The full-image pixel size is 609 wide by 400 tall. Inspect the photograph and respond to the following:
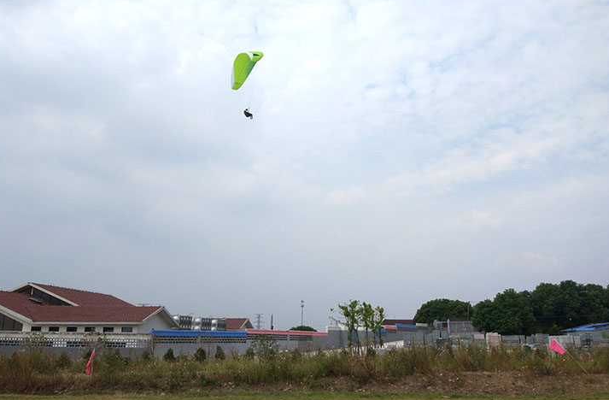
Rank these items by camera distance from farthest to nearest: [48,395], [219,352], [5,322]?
[5,322], [219,352], [48,395]

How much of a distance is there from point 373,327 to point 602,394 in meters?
10.2

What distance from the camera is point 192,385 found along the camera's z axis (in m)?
12.1

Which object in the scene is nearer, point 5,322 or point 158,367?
point 158,367

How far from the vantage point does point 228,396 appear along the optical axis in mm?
11351

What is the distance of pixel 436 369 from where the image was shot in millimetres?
12921

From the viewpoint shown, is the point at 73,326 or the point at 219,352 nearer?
the point at 219,352

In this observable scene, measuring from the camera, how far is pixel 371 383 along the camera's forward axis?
12.4 metres

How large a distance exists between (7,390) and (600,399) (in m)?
14.4

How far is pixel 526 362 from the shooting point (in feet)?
43.9

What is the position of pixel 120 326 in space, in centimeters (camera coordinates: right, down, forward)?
(-1243, 854, 3187)

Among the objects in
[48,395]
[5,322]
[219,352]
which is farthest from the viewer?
[5,322]

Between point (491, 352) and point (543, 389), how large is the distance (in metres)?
2.02

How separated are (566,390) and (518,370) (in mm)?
1343

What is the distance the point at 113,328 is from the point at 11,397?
21917mm

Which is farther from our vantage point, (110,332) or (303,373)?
(110,332)

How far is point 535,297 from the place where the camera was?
75.0 m

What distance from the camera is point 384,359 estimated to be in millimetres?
13116

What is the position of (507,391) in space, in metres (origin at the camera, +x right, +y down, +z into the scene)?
(4.96, 4.67, 11.80)

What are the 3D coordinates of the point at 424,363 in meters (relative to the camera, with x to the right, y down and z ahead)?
(3.26, 4.43, 13.02)

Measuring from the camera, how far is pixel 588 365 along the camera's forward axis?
1363cm

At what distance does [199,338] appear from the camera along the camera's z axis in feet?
82.3

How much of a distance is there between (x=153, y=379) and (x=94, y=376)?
4.99ft
